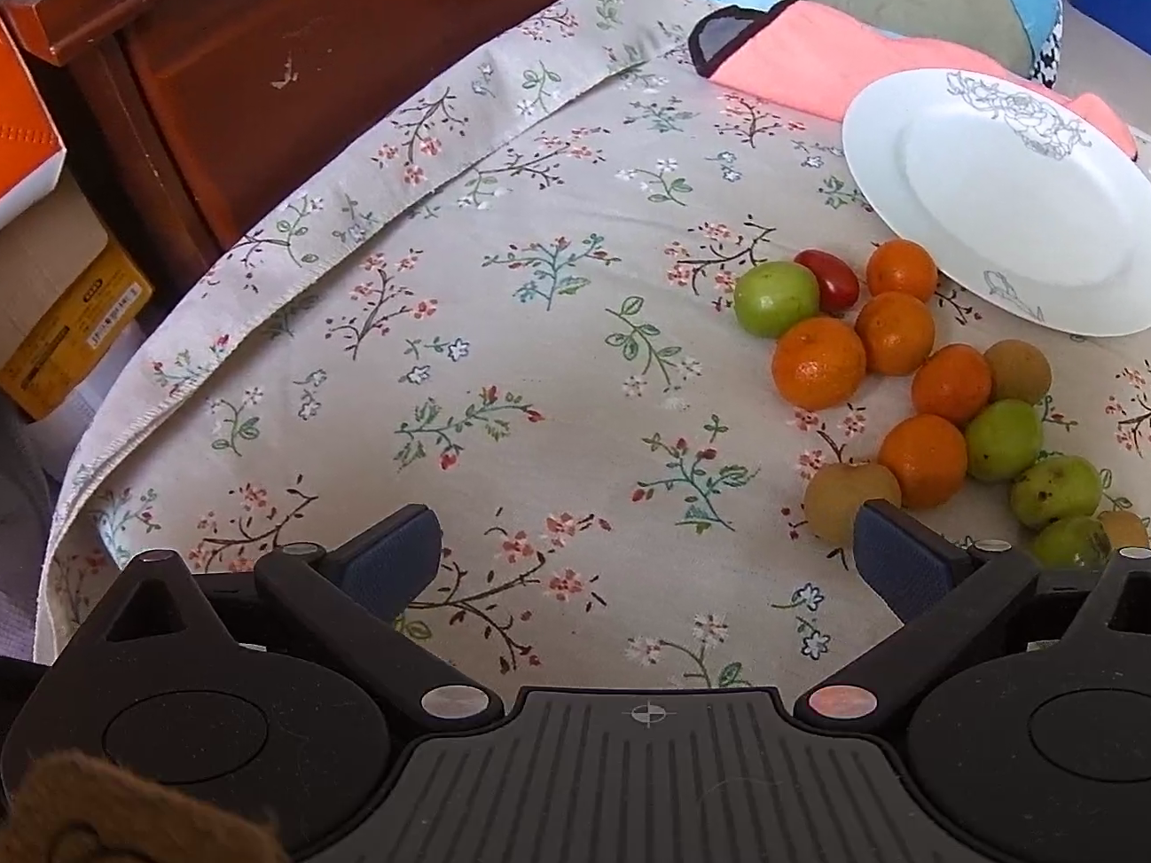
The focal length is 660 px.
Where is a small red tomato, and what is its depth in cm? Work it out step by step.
Location: (839, 286)
Edges: (815, 249), (848, 309)
Apparent size = √((848 − 815)² + (309 − 249)²) = 68 px
Real size ≈ 2.8 cm
Distance from the camera = focal length × real size / apparent size = 660 × 2.8 / 68 = 27.2 cm
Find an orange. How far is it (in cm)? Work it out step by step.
Location: (819, 358)
Edges: (773, 379), (864, 347)
Apparent size = √((864 − 773)² + (379 − 347)²) = 96 px
Real size ≈ 3.4 cm
Distance from the camera = focal length × real size / apparent size = 660 × 3.4 / 96 = 23.4 cm
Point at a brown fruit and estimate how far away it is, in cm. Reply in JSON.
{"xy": [1021, 374], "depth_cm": 22.3}
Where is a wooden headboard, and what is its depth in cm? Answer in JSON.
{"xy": [268, 14], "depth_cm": 23.1}
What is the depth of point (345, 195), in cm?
28.0
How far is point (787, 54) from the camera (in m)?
0.362
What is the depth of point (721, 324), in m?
0.263
